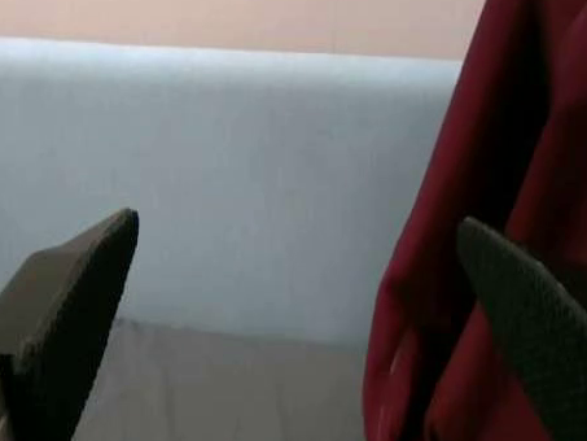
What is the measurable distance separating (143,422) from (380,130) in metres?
0.436

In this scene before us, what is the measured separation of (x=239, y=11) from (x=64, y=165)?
1.199ft

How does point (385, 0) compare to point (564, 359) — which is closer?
point (564, 359)

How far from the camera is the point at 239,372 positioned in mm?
601

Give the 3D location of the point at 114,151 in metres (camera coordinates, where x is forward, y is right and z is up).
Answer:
(0.619, -0.273, 0.079)

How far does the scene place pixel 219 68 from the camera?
2.026 ft

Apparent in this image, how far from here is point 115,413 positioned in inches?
19.92

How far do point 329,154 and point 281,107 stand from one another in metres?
0.088

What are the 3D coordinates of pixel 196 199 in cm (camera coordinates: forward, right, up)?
(63.6, -15.1, 2.4)

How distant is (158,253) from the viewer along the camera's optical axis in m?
0.651

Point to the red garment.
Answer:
(524, 217)

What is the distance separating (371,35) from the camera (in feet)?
2.569

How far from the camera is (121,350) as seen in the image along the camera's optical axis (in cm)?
61.1

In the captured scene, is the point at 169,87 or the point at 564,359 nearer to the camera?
the point at 564,359

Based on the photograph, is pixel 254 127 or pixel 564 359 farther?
pixel 254 127

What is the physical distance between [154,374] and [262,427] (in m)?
0.169

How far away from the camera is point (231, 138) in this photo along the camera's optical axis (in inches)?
24.38

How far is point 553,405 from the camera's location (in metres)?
0.093
